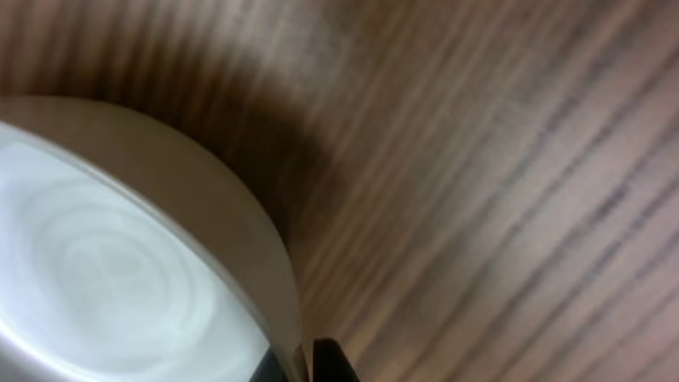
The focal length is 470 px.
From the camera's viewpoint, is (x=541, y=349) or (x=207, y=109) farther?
(x=541, y=349)

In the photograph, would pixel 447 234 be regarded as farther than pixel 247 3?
Yes

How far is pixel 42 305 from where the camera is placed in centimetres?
11.4

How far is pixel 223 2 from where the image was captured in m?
0.089

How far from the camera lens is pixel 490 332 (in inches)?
4.77

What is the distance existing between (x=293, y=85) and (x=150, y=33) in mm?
31

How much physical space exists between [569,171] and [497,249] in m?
0.023

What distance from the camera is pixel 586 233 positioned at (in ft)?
0.356

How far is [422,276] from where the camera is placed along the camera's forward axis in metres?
0.115

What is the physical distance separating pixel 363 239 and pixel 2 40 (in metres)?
0.090

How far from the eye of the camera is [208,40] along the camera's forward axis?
9.2 cm

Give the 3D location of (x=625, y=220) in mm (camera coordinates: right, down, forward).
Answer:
(62, 6, 107)

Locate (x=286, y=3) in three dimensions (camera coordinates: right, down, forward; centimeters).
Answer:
(-1.0, -3.6, 8.9)

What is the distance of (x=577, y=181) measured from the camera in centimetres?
10.3

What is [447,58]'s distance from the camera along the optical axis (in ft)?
0.304

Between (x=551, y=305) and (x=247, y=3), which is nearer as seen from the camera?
(x=247, y=3)

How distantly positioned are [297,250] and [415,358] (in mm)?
45

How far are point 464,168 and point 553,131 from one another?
19 millimetres

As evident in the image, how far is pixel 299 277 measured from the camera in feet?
0.379

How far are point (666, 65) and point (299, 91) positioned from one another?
0.229ft

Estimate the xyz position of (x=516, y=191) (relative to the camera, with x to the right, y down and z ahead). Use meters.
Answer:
(0.038, 0.000, 0.104)
